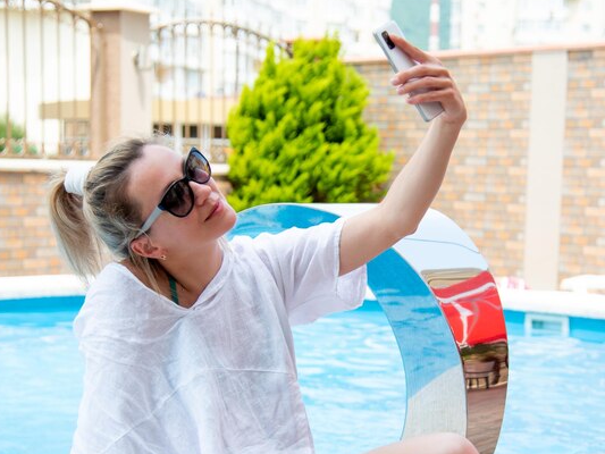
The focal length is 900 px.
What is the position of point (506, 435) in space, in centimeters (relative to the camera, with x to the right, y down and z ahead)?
(93, 95, 412)

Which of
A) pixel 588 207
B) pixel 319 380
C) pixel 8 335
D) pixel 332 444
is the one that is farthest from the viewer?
pixel 588 207

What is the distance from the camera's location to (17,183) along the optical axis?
7.87m

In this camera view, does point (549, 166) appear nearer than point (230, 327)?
No

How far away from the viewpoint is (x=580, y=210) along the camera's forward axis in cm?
854

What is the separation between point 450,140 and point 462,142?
25.1 feet

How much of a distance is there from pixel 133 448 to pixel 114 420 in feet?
0.23

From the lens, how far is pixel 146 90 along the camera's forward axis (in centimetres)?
896

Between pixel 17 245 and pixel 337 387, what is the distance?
4.12 metres

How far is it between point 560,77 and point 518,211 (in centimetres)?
135

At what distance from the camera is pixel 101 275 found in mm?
1815

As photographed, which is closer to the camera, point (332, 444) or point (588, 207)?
point (332, 444)

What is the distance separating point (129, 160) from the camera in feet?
5.97

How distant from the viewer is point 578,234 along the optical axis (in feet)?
28.0

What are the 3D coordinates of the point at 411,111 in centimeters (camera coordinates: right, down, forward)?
(114, -121, 948)

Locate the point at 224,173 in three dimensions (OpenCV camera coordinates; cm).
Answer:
(-80, -55, 926)

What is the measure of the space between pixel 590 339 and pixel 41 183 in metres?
4.78

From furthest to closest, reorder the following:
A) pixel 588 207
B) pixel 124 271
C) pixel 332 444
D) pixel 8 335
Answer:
pixel 588 207, pixel 8 335, pixel 332 444, pixel 124 271

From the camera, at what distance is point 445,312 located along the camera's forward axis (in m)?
2.61

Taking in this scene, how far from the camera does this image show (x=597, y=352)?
5833 millimetres

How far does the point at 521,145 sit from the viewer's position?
351 inches

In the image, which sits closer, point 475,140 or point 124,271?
point 124,271

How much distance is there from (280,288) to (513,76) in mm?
7436
